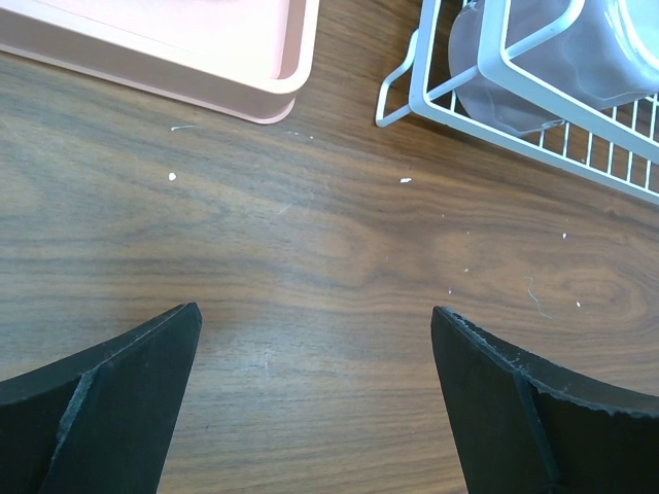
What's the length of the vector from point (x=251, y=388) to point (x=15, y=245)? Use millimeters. 137
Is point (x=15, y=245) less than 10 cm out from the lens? Nope.
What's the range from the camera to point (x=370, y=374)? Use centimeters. 26.5
